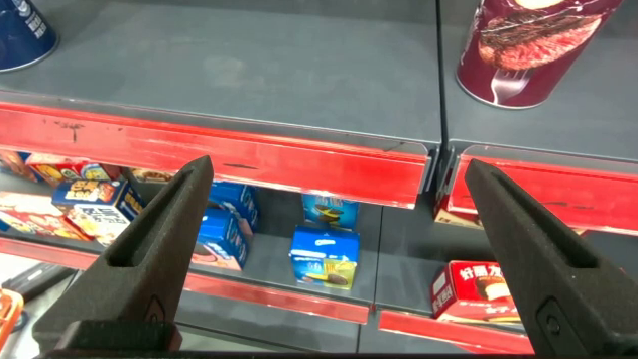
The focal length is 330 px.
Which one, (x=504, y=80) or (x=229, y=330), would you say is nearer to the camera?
(x=504, y=80)

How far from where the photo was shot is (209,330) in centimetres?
107.9

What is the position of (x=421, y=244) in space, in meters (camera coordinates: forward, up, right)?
(0.603, -0.120, 0.188)

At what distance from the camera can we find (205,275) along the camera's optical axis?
0.607 m

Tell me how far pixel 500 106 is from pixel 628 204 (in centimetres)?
9.4

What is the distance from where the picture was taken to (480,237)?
0.602 m

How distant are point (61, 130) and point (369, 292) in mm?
482

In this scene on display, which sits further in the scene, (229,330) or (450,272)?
(229,330)

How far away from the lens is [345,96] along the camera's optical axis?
0.778ft

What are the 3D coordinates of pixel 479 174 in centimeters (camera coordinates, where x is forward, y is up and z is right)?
(11.4, 0.2, 5.6)

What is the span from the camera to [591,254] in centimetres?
7.9

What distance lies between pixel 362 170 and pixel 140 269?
6.46 inches

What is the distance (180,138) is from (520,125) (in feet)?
0.762

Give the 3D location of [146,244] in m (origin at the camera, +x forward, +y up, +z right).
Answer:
(0.084, -0.017, -0.044)

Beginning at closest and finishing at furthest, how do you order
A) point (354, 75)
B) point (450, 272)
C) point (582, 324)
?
1. point (582, 324)
2. point (354, 75)
3. point (450, 272)

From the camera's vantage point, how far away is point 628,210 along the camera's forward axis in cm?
20.1

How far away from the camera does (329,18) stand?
29.4 cm

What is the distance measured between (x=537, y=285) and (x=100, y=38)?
36.4cm

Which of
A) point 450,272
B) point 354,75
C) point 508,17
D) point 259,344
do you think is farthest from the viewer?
point 259,344

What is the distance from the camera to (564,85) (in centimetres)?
23.2

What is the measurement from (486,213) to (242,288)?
1.847 ft

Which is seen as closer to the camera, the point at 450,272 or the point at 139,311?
the point at 139,311

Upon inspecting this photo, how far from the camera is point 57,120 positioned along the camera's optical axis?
0.249m
